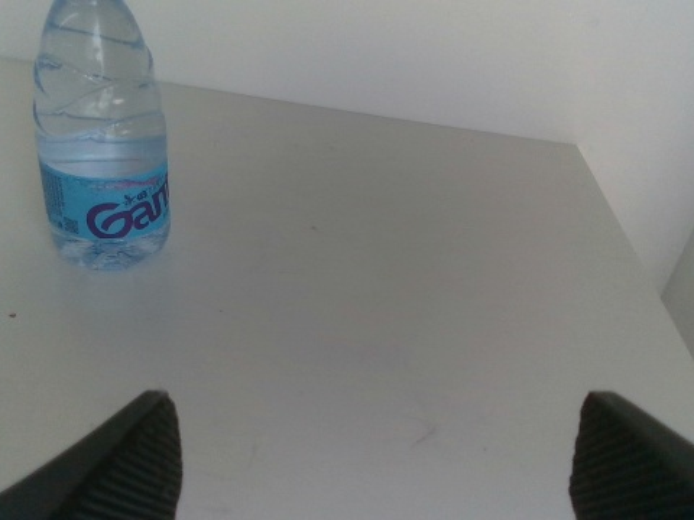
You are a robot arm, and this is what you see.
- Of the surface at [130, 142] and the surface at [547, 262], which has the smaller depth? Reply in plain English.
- The surface at [130, 142], I think.
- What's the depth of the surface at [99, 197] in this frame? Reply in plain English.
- That's 0.336 m.
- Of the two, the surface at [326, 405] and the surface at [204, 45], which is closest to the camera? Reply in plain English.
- Looks like the surface at [326, 405].
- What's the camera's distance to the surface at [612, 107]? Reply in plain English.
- About 0.623 m from the camera.
